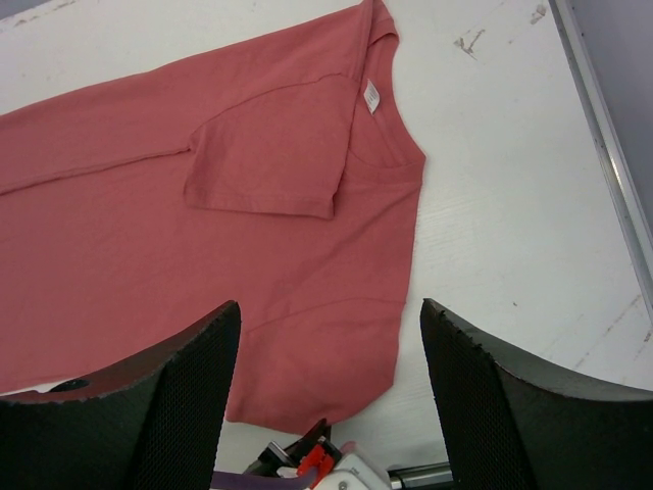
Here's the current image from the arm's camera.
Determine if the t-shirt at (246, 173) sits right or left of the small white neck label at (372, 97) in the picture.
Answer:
left
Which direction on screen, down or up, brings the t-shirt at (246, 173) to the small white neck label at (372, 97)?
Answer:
up
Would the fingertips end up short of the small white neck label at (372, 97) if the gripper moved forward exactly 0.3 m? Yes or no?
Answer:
yes
